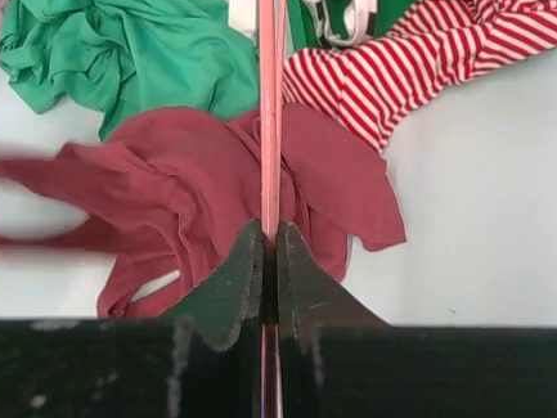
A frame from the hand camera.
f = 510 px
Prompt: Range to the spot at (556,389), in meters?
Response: About 0.032 m.

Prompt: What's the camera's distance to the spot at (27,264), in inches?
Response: About 18.9 in.

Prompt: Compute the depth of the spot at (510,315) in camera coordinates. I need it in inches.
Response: About 15.3 in.

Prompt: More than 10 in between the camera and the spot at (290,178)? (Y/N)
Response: Y.

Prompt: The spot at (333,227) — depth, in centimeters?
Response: About 41.3 cm.

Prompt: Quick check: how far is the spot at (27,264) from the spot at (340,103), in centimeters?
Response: About 32.9 cm.

